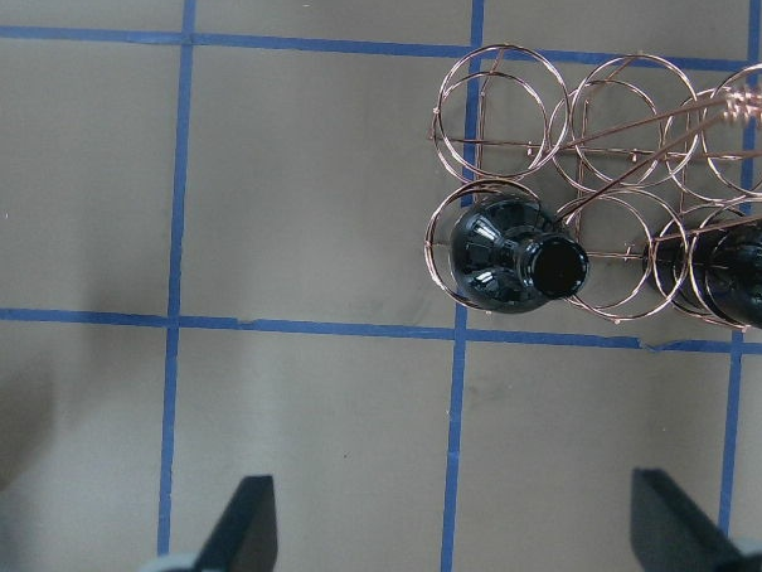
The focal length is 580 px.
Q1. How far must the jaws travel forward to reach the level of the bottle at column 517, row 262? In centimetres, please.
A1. 10.1 cm

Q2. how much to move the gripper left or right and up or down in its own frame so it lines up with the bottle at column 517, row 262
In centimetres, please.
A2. 3.6 cm to the right, 5.3 cm up

